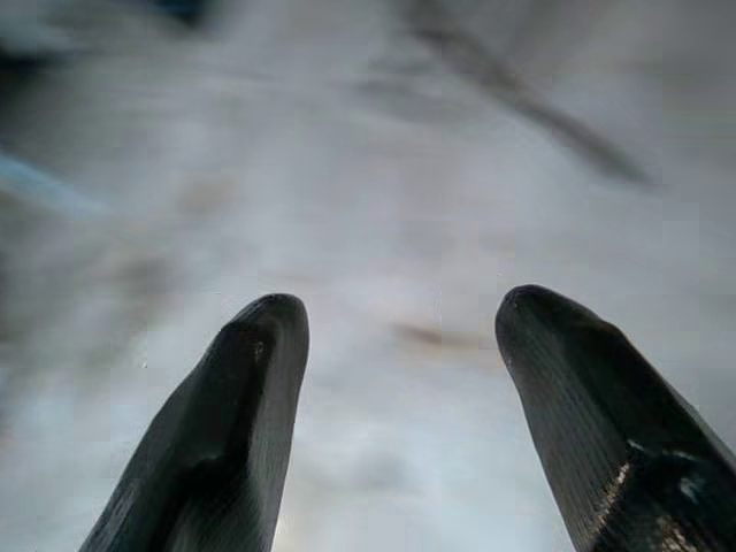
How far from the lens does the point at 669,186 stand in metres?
0.774

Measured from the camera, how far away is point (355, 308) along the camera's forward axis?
101.5cm

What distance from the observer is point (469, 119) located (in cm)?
100.1

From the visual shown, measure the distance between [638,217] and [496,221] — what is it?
0.235 m

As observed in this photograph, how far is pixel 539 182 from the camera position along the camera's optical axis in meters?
0.853

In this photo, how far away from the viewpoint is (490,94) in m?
0.987

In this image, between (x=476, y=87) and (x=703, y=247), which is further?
(x=476, y=87)

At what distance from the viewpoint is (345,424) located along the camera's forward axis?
927 mm

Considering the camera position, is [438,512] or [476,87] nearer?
[438,512]

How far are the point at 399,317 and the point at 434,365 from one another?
0.128 m

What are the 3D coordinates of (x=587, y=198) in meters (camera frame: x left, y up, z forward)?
(-0.374, 0.137, 0.810)

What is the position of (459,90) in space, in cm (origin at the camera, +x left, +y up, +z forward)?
(-19.8, 42.3, 105.4)

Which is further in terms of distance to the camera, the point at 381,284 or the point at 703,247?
the point at 381,284

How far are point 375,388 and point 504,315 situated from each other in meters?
0.826

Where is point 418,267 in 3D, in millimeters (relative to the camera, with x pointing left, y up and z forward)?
(-93, 20, 946)

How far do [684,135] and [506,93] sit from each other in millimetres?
338

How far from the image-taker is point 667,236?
77.1 centimetres

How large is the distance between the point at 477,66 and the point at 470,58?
3.8 centimetres

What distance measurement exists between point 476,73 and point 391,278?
0.500 metres

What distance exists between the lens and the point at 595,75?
858 millimetres

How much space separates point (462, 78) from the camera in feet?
3.471
